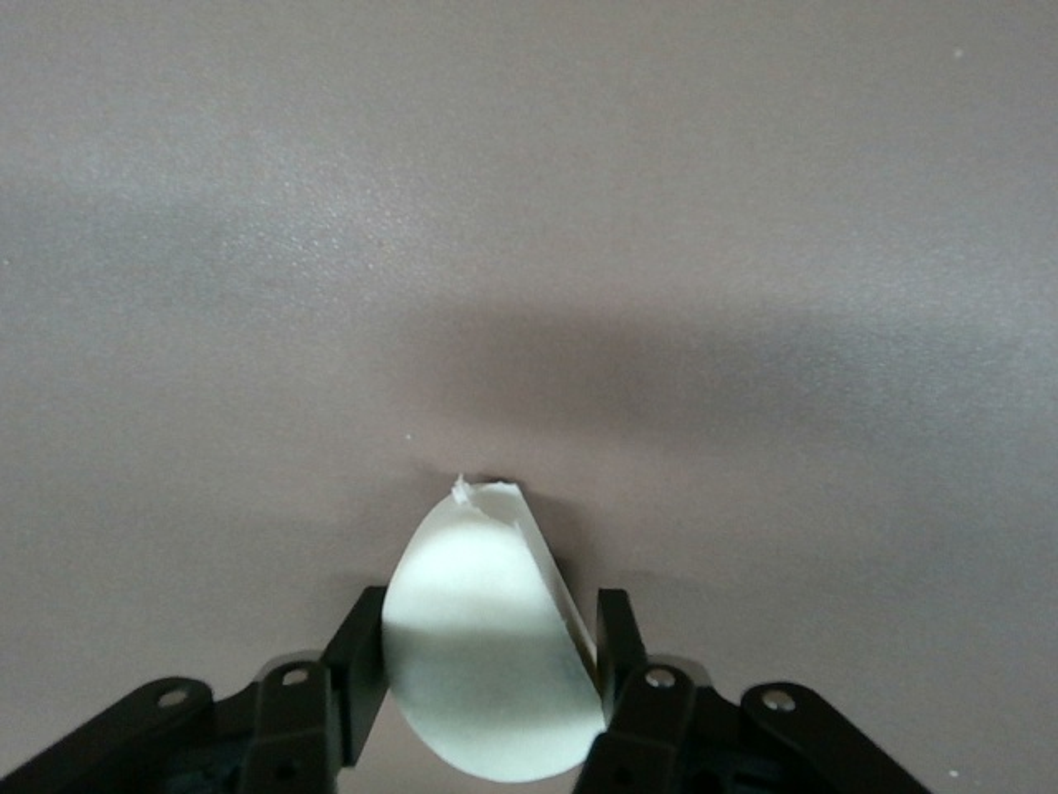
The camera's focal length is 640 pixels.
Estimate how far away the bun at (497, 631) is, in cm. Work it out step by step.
True size ≈ 4.4 cm
Edges: (389, 683), (571, 597)
Apparent size = √((571 - 389)² + (683 - 597)²) = 201 px
Distance = focal length × true size / apparent size = 640 × 4.4 / 201 = 14.0 cm
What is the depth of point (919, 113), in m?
0.15
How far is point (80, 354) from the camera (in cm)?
15.6
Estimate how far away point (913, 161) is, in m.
0.15
